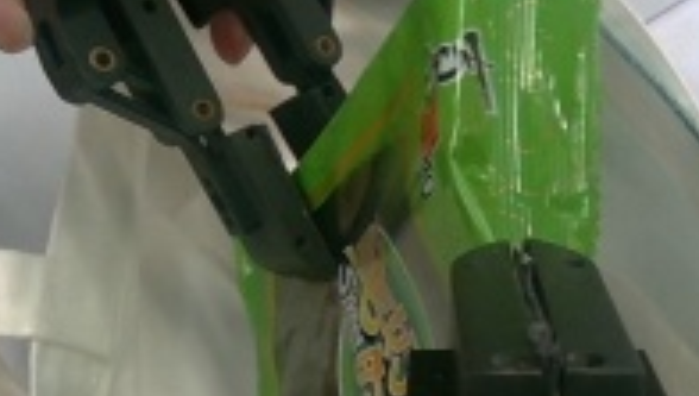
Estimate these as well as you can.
Q: distance between point (194, 101) and the bag at pixel (126, 372), in inches? Answer in JSON. -> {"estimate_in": 4.7}
which is deeper point (483, 26) or the bag at pixel (126, 372)
Answer in JSON. -> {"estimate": "bag at pixel (126, 372)"}
Which is closest to the camera between point (369, 176) and point (83, 280)? Answer in JSON. -> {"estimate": "point (369, 176)"}
Farther one, point (194, 101) or point (51, 322)? Answer in JSON. -> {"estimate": "point (51, 322)"}
What distance is point (508, 201) from the camera at, in inches? Answer in JSON. -> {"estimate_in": 4.5}
Looking at this photo, what's the depth of point (165, 44), in inches? Answer in JSON. -> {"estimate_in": 6.9}
